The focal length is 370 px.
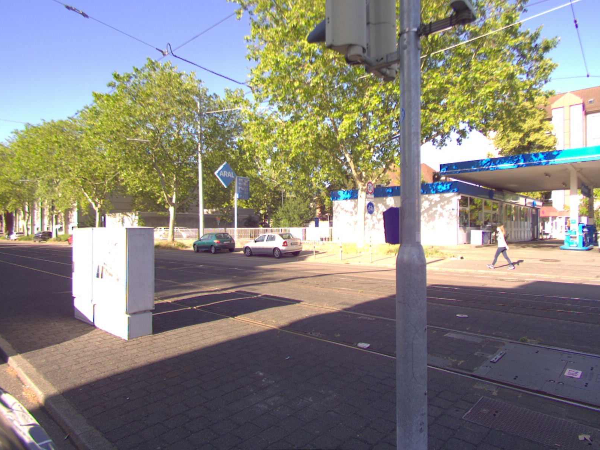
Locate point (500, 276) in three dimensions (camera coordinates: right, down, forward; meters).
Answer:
(6.39, 1.61, 11.77)

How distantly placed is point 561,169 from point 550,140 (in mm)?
31392

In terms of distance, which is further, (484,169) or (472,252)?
(484,169)

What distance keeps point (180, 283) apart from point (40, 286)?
354 cm

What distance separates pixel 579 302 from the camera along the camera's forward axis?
6.73 metres

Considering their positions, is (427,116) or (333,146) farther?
(333,146)

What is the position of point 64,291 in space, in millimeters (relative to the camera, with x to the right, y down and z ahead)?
(-5385, 1493, 8737)

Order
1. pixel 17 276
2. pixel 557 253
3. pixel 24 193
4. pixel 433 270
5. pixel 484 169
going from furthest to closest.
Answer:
pixel 24 193
pixel 484 169
pixel 557 253
pixel 433 270
pixel 17 276

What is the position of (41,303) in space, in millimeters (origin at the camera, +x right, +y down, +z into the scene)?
(-4958, 1468, 7330)

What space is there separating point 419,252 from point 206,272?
1102cm

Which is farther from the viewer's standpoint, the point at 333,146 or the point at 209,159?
the point at 209,159

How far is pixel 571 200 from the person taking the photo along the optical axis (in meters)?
48.1

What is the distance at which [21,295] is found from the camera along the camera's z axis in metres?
8.43

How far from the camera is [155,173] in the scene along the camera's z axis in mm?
38174

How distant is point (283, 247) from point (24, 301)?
14.3 m

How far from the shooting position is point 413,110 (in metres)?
1.90

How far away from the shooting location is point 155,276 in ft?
16.8

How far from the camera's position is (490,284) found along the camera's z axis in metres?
9.35

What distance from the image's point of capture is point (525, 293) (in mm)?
7751

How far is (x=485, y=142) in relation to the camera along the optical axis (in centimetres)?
6005

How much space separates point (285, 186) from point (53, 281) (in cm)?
4837

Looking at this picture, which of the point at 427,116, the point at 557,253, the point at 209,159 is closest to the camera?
the point at 427,116

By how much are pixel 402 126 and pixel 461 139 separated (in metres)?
20.7
